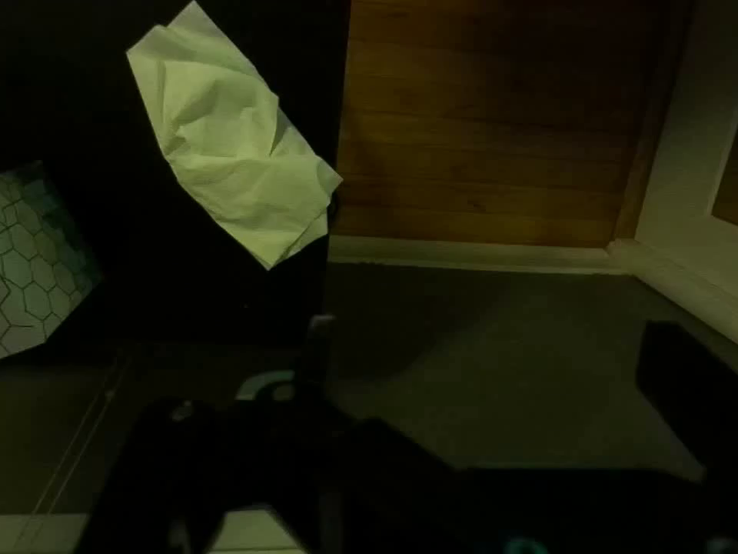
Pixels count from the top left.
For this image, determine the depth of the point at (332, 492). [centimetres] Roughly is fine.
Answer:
9 centimetres
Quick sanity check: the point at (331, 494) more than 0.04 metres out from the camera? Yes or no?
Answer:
Yes
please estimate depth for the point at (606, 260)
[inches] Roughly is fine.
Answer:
45 inches
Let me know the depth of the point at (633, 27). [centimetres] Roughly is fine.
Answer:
91 centimetres
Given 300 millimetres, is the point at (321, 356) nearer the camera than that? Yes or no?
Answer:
Yes
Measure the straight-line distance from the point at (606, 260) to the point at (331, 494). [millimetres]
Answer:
1161 millimetres
